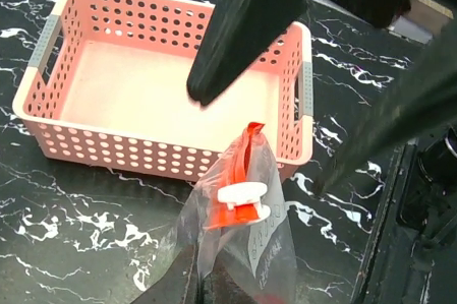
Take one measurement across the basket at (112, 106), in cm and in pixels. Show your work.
True span ≈ 29.5 cm
Edge pixels: (29, 62), (311, 114)
Span in the image = √((311 - 29)² + (114 - 62)²) = 287 px
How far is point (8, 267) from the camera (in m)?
0.390
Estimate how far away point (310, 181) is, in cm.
48.3
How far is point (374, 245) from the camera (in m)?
0.456
